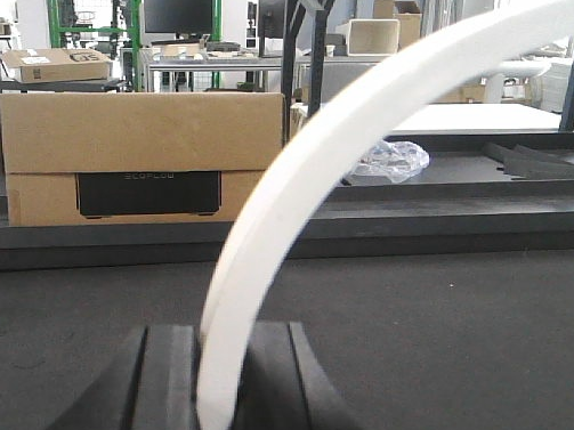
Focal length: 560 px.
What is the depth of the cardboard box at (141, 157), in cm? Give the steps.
Real size ≈ 21.4 cm
Edge pixels: (140, 92), (142, 222)
Size in the image = √((142 − 140)² + (222 − 92)²) = 130 px
Distance from the camera = focal length × real size ÷ size in the image = 560 × 21.4 ÷ 130 = 92.2 cm
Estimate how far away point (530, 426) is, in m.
0.604
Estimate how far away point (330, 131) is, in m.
0.083
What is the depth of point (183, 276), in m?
0.913
